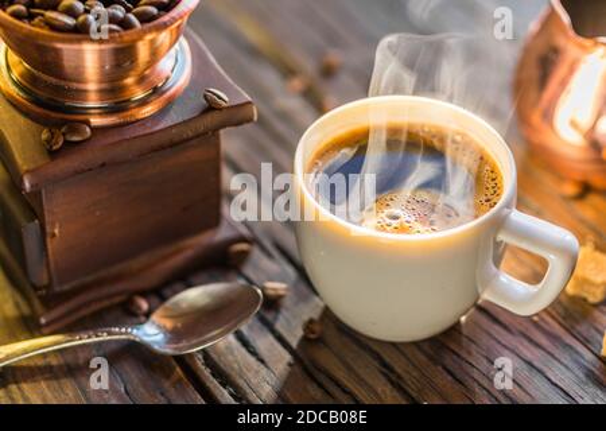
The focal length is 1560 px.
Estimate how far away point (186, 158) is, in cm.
58.6
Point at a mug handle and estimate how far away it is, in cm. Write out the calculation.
Position in the image: (539, 245)
Opposite edges: (509, 310), (551, 224)
Size in the image = √((551 - 509)² + (310 - 224)²) = 96 px
Real size ≈ 3.4 cm
Depth = focal length × real size / size in the image = 1560 × 3.4 / 96 = 55.2 cm
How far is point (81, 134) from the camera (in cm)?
55.1
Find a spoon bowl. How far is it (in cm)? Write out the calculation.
Position in the image: (199, 318)
Opposite edges: (140, 341), (260, 292)
Size in the image = √((260 - 140)² + (341 - 292)²) = 130 px
Real size ≈ 4.9 cm
Depth = focal length × real size / size in the image = 1560 × 4.9 / 130 = 58.8 cm
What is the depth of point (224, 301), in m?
0.594
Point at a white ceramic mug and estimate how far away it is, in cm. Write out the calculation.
Position in the image: (430, 260)
Opposite edges: (300, 204), (564, 284)
Size in the image = √((564 - 300)² + (284 - 204)²) = 276 px
Real size ≈ 9.9 cm
Depth = focal length × real size / size in the image = 1560 × 9.9 / 276 = 56.0 cm
